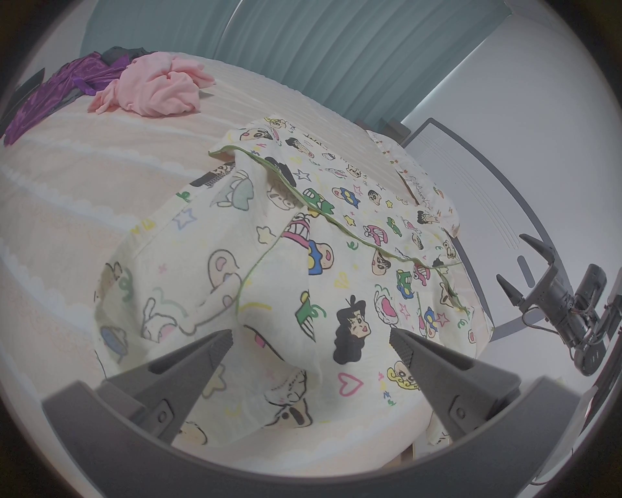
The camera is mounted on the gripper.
Camera-wise, the surface at 369,168 or the surface at 240,234, which is closer?
Answer:
The surface at 240,234
quick check: the surface at 439,255 or the surface at 362,328 closer to cam?
Answer:
The surface at 362,328
Compute the depth of the surface at 341,382 in camera coordinates. (Unit: centimetres)
Answer:
10.8 cm
How far does the camera sit from the surface at 350,152? (Unit: centimetres)
Answer:
46.9 cm
Distance of the surface at 402,290 from the lens? (Unit: centimetres)
Answer:
22.2 cm
